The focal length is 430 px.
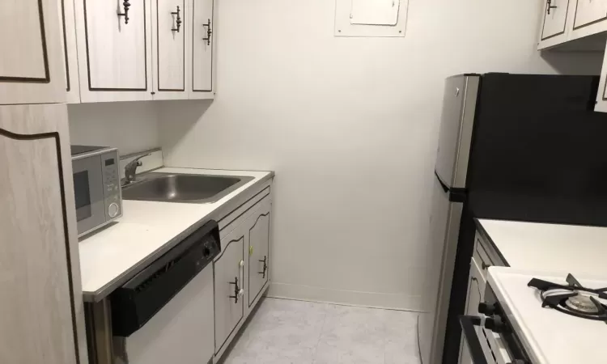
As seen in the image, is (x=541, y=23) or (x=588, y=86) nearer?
(x=588, y=86)

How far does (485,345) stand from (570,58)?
1.82 meters

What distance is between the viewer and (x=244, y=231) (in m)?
2.34

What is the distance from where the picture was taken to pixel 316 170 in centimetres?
279

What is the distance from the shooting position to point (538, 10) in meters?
2.37

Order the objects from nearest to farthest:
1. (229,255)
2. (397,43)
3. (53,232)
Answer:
(53,232) < (229,255) < (397,43)

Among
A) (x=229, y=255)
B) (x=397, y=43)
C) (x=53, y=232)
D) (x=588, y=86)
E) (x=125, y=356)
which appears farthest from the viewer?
(x=397, y=43)

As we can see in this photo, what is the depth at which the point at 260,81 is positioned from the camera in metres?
2.73

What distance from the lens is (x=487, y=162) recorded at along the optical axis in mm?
1805

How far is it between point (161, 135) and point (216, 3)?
928 mm

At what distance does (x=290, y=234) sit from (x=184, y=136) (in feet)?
3.20

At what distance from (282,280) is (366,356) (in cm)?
84

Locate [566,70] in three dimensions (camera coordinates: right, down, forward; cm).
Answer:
(148, -63, 242)

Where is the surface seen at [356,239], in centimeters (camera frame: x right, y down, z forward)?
(35, 38, 284)

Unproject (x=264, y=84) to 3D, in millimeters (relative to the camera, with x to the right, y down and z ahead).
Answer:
(-249, -618, 2729)

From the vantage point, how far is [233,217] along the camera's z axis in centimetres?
216

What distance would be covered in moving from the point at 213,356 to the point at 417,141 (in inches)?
65.5

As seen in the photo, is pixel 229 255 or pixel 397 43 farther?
pixel 397 43

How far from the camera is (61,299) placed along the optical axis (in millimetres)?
1017

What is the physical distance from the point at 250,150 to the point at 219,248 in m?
1.08

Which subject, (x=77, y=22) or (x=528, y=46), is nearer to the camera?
(x=77, y=22)

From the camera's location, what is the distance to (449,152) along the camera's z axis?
1937 millimetres

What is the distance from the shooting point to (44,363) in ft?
3.20
